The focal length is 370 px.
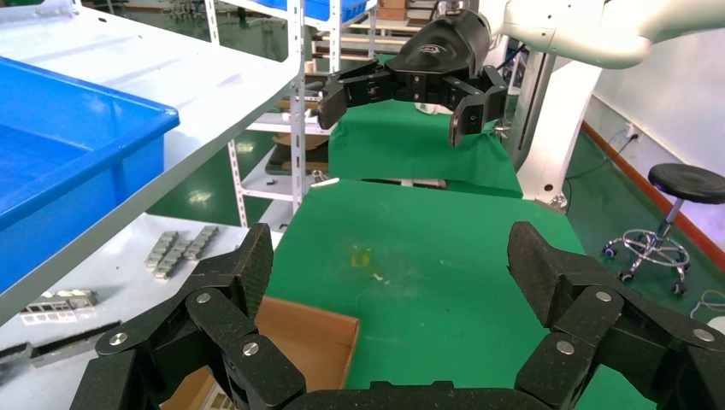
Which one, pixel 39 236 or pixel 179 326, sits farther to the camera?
pixel 39 236

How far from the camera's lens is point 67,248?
273mm

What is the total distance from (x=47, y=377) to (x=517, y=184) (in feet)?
4.487

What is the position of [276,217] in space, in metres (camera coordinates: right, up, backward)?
(-0.481, -0.043, -2.066)

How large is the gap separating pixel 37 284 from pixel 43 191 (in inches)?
2.71

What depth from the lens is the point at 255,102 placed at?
1.817 feet

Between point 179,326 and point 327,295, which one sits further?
point 327,295

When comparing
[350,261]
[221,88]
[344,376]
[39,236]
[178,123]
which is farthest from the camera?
[350,261]

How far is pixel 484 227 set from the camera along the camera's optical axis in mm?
799

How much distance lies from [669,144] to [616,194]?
1.449 ft

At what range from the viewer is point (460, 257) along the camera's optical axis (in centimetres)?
71.5

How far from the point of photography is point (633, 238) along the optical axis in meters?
2.259

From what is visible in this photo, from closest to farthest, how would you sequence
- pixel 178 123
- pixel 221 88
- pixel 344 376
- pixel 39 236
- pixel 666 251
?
1. pixel 39 236
2. pixel 178 123
3. pixel 344 376
4. pixel 221 88
5. pixel 666 251

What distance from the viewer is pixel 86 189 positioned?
0.918 ft

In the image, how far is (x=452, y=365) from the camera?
20.64 inches

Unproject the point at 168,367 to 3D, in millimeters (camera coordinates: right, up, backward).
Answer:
(-52, -42, -99)

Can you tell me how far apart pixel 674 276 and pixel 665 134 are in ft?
3.597

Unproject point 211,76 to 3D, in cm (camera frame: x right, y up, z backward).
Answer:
(-25.1, 22.1, -61.3)

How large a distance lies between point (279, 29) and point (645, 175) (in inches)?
174.59

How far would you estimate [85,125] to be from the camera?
1.267ft

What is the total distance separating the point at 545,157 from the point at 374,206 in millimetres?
1372

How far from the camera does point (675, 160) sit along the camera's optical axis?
2430 millimetres

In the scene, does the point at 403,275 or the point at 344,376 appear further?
the point at 403,275
